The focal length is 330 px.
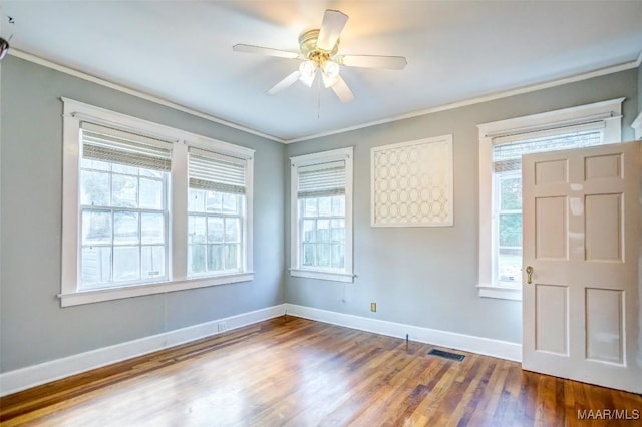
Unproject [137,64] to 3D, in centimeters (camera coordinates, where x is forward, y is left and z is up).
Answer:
(297, 164, 134)

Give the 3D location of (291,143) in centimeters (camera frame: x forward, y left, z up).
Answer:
(538, 48, 113)

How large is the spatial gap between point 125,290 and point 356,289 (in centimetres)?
277

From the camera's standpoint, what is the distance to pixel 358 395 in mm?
2672

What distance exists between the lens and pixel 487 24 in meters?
2.37

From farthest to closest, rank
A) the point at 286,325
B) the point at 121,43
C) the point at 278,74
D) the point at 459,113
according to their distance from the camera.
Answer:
the point at 286,325 > the point at 459,113 > the point at 278,74 > the point at 121,43

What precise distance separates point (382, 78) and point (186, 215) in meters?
2.69

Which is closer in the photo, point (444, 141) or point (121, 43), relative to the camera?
point (121, 43)

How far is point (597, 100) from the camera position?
121 inches

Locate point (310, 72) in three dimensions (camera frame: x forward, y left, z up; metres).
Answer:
(2.46, 0.08, 1.05)

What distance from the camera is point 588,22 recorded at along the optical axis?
2354 mm

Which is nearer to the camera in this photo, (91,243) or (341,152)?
(91,243)

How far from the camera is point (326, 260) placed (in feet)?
16.3

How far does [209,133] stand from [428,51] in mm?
2833

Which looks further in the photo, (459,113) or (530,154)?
(459,113)

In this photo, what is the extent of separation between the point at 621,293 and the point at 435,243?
1.66 metres

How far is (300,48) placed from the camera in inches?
99.7

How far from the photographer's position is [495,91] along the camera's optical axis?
138 inches

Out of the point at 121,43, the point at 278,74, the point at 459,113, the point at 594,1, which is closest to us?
the point at 594,1

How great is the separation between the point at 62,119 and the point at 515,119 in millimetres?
4411

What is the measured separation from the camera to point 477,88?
344 cm

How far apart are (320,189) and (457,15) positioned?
3.07 metres

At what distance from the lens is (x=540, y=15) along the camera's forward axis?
7.45 ft
